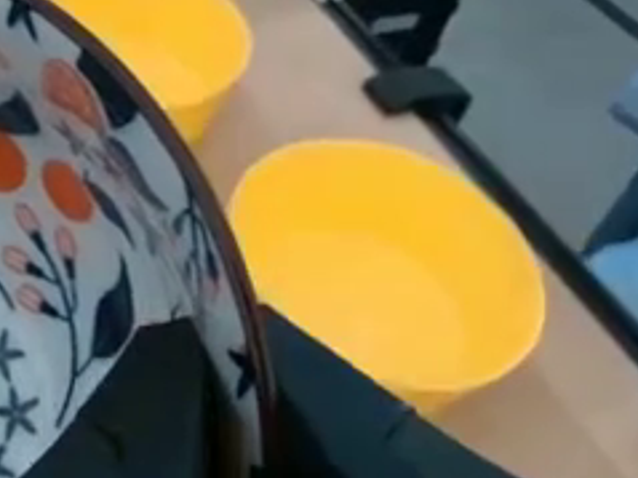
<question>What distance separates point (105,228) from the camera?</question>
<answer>11.8cm.</answer>
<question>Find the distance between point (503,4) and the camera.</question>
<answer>233.2cm.</answer>
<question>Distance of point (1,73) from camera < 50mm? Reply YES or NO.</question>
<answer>NO.</answer>
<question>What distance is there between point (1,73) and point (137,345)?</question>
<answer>4.5cm.</answer>
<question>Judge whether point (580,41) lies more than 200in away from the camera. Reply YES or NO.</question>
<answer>NO.</answer>
